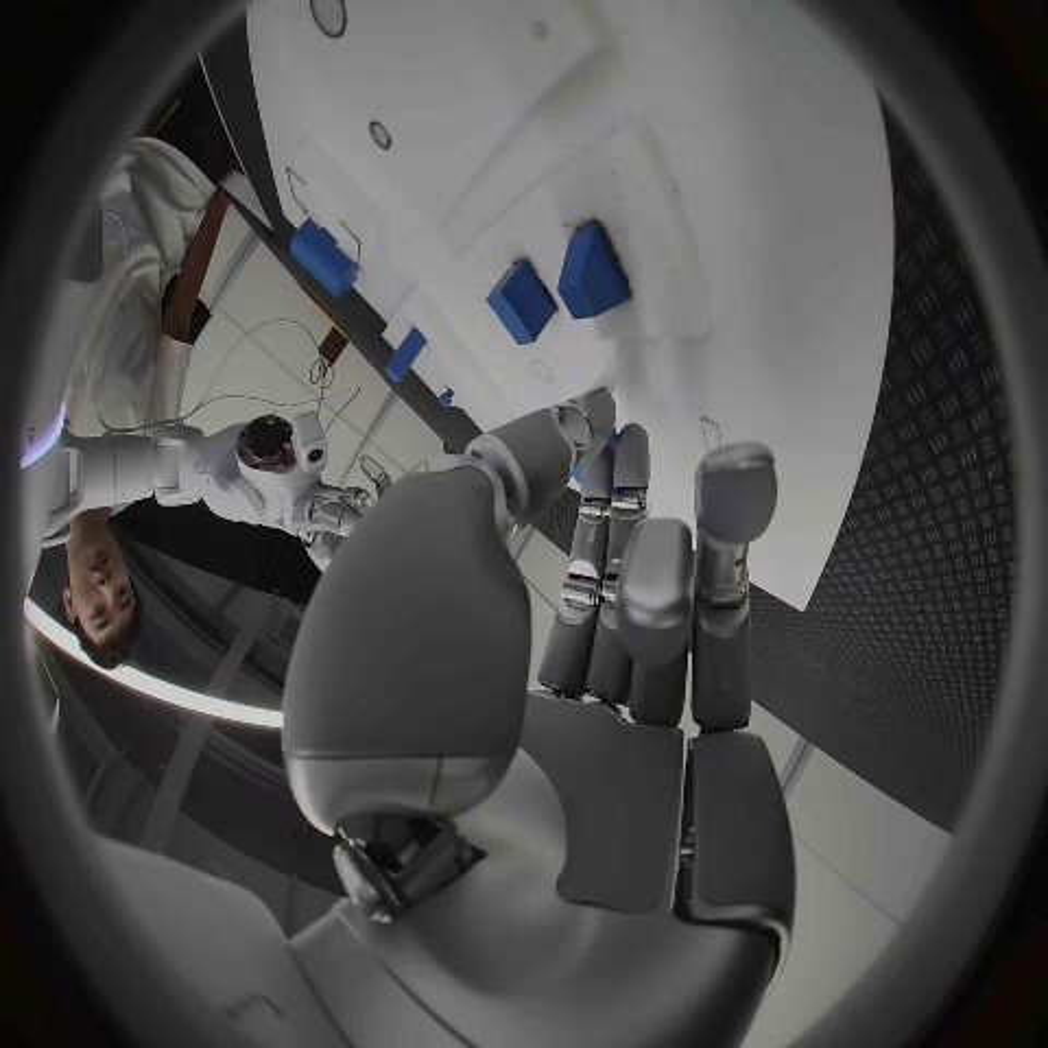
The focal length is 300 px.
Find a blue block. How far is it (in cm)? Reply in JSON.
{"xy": [518, 300], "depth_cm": 9.5}
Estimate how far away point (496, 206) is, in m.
0.086
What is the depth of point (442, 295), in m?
0.163
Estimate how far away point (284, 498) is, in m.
0.249
